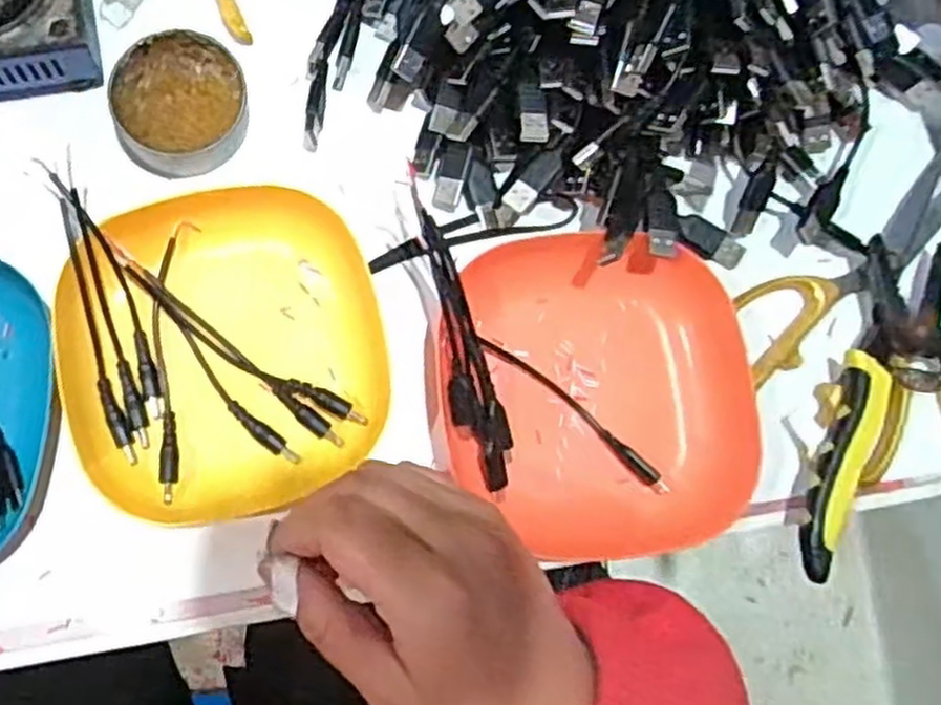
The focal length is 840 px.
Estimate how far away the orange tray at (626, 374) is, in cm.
37.9
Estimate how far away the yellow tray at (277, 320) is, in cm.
37.6
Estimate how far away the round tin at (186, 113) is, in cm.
40.7
